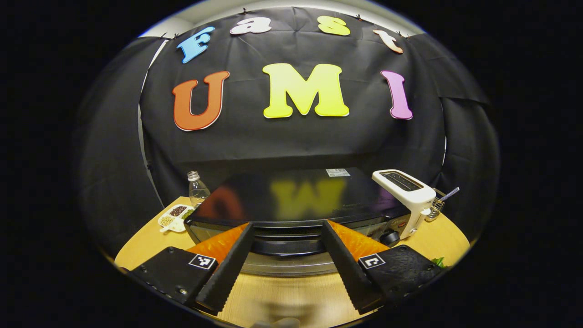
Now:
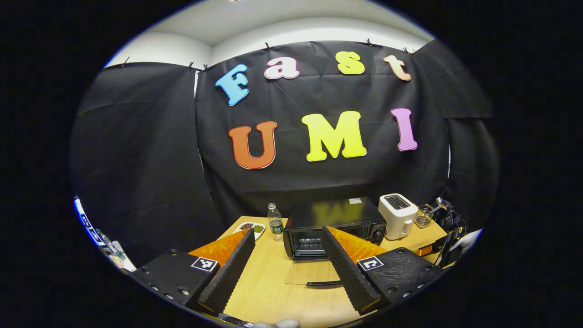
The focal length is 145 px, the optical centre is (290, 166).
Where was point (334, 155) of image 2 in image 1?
[303, 111]
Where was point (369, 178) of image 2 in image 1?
[352, 147]
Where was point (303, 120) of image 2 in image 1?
[265, 69]
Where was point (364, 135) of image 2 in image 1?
[346, 92]
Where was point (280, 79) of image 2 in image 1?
[247, 34]
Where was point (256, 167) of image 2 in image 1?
[196, 128]
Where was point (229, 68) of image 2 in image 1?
[197, 31]
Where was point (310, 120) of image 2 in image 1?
[274, 68]
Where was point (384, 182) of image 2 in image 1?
[372, 155]
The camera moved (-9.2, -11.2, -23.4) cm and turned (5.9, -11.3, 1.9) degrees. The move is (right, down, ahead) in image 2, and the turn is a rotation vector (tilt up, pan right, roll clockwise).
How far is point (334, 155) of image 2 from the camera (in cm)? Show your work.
Same point in image 1: (303, 111)
Lens distortion: too large to triangulate
Estimated depth ≈ 75.4 cm
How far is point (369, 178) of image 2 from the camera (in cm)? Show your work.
Same point in image 1: (352, 147)
Lens distortion: too large to triangulate
Estimated depth ≈ 71.7 cm
